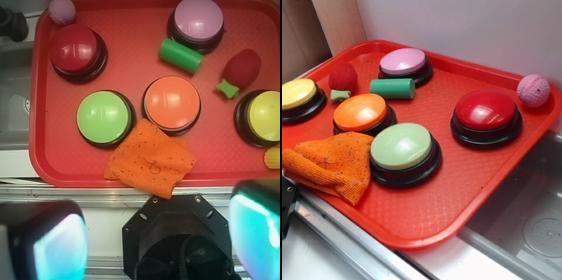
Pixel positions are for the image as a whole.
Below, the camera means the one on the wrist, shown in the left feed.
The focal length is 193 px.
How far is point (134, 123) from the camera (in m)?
0.290
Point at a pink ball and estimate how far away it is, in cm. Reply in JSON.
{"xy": [61, 10], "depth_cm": 27.7}
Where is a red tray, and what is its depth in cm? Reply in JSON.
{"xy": [134, 57], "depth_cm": 29.8}
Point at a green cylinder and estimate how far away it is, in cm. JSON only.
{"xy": [181, 55], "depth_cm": 27.3}
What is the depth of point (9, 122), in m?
0.299
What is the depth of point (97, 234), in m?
0.287
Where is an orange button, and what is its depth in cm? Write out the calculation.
Position in the image: (172, 102)
Opposite edges: (148, 85), (195, 120)
Apparent size = √((195 - 148)² + (120 - 85)²) = 59 px
True size ≈ 8.2 cm
Depth = focal length × true size / apparent size = 193 × 8.2 / 59 = 26.8 cm
